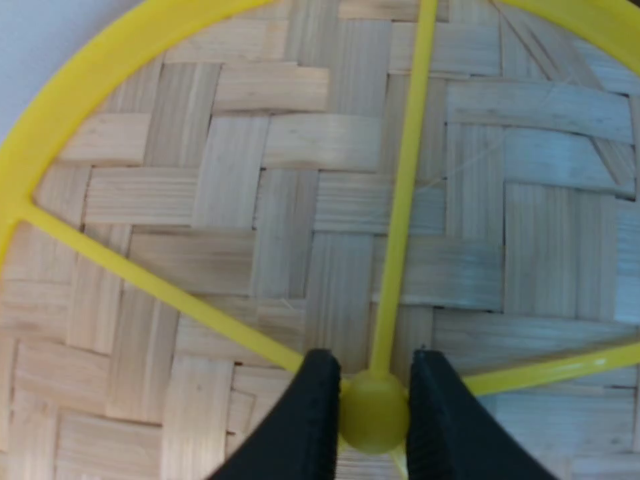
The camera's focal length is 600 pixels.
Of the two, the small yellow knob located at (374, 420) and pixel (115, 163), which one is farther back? Looks like pixel (115, 163).
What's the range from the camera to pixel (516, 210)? Pixel (516, 210) sits about 120 millimetres away.
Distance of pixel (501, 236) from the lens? Close to 118 millimetres.
